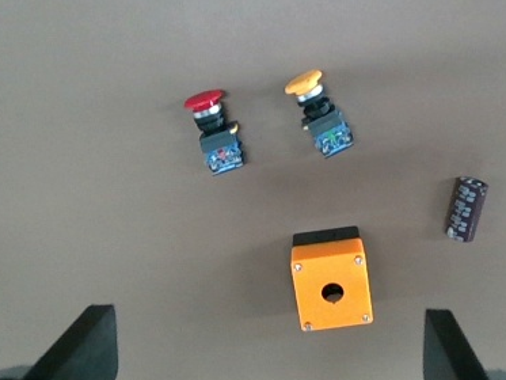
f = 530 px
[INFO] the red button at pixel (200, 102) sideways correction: Left: 91 mm.
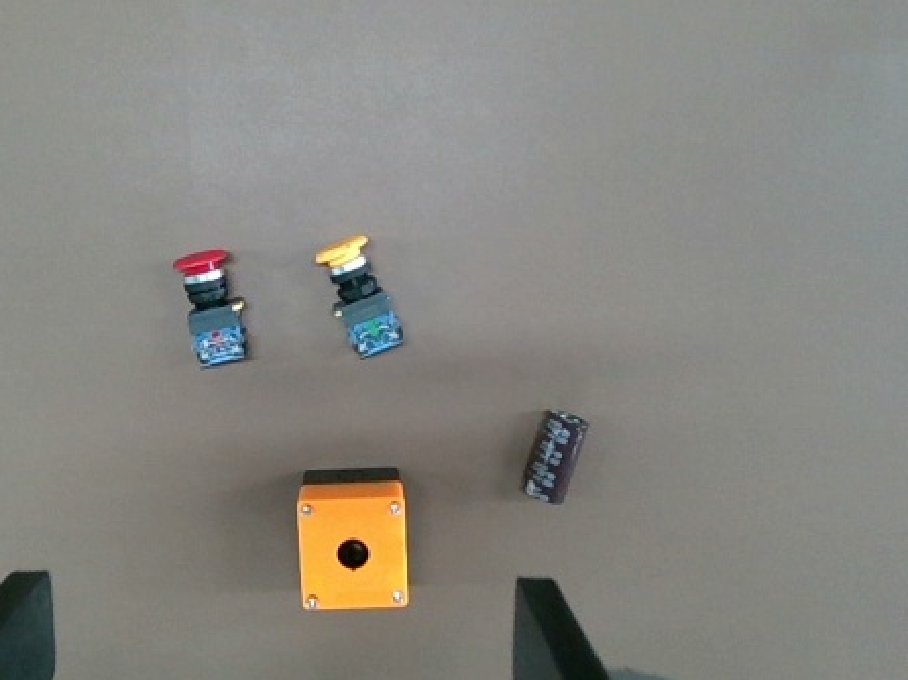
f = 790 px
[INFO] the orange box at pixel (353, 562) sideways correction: Right: 21 mm.
